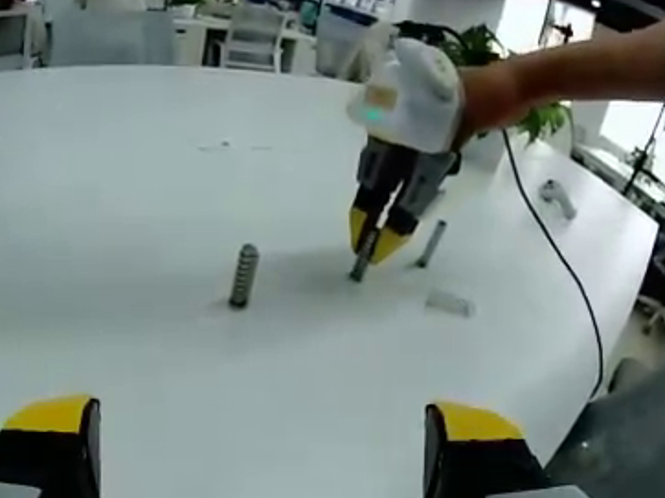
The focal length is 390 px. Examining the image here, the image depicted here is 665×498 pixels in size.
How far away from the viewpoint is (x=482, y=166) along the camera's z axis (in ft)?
3.059

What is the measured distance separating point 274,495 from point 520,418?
0.225 metres

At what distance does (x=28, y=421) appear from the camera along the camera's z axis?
7.2 centimetres

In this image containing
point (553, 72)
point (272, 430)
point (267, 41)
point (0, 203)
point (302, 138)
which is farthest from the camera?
point (267, 41)

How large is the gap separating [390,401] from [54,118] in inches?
25.70

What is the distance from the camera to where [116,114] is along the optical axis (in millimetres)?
578

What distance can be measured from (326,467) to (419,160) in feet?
0.793

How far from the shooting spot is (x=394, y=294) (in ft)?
1.280

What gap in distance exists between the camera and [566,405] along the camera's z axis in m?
0.321

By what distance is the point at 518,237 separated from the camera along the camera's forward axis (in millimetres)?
617

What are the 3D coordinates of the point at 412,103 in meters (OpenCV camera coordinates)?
(0.055, -0.095, 0.242)

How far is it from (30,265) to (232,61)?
3.063 metres

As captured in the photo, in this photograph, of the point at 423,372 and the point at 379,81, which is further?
the point at 423,372

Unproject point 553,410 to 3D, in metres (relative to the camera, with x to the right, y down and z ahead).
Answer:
(0.222, 0.157, 0.312)

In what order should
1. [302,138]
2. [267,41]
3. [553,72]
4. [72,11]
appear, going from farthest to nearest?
[267,41] > [72,11] > [302,138] > [553,72]

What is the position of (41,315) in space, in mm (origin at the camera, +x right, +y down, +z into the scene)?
(-217, 54, 231)

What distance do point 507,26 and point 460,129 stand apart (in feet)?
22.106

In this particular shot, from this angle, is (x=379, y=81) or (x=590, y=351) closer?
(x=379, y=81)

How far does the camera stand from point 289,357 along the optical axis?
11.29 inches

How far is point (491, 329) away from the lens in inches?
15.31

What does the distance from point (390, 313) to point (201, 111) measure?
0.556m

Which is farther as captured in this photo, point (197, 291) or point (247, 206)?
point (247, 206)

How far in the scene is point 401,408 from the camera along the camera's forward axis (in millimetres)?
277
